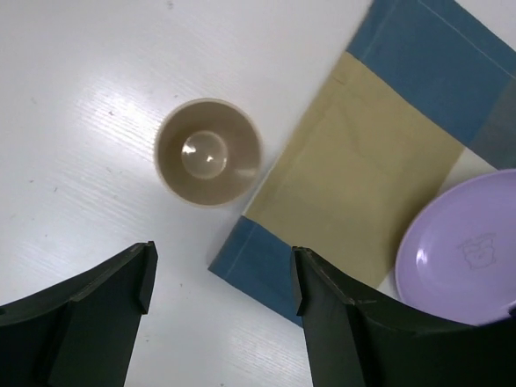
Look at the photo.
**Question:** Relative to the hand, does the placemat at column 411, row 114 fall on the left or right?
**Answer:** right

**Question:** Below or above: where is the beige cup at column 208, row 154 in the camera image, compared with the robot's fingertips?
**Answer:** above

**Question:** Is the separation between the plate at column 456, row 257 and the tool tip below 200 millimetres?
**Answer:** no

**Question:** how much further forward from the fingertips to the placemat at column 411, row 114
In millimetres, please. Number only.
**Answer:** 232

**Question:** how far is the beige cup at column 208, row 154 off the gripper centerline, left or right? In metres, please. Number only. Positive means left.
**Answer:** 0.022

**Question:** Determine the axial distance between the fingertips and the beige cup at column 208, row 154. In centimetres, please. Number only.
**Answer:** 18.4

